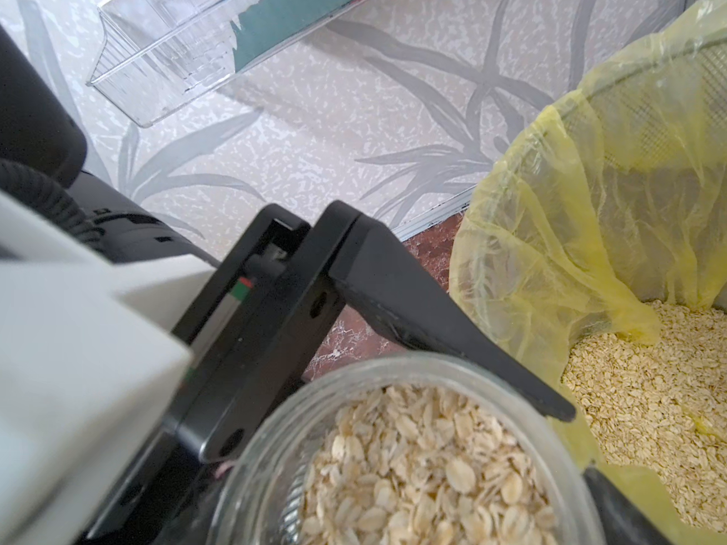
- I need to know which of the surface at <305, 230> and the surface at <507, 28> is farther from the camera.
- the surface at <507, 28>
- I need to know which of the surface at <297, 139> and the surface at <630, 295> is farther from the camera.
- the surface at <297, 139>
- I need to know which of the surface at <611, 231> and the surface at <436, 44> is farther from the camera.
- the surface at <436, 44>
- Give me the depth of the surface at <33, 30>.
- around 431 mm
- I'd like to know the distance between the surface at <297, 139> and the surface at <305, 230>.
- around 483 mm
